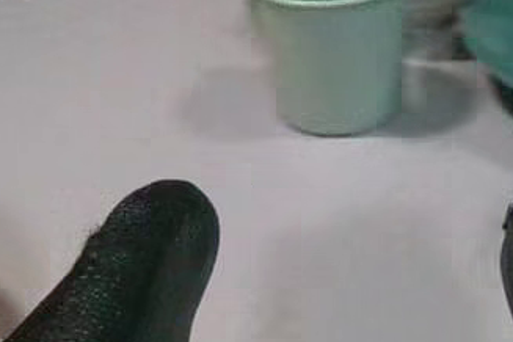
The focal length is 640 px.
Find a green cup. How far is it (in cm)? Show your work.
Position in the image: (327, 10)
Opposite edges: (270, 43), (402, 43)
Size in pixels = 402 - 270 = 132 px
Real size: about 6.8 cm
Distance = focal length * real size / size in pixels = 640 * 6.8 / 132 = 33.0 cm
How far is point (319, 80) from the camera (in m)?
0.33
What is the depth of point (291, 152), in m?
0.34
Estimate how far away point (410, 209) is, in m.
0.30
